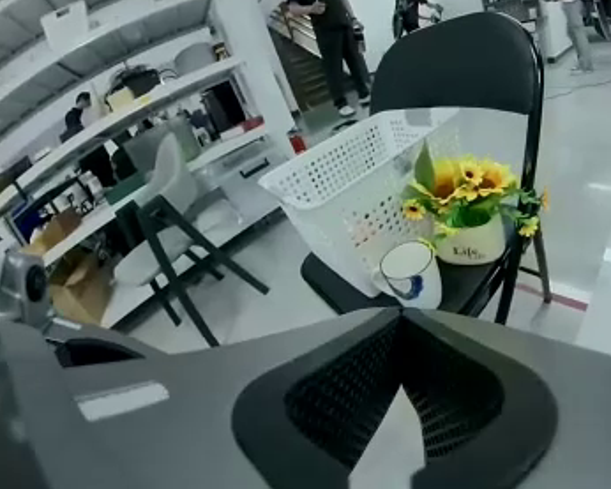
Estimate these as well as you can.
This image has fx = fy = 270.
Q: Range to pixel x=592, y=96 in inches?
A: 42
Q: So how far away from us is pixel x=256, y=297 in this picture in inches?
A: 54
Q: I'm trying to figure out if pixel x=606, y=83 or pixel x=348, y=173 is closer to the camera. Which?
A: pixel x=348, y=173
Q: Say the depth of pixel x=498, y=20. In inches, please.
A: 10
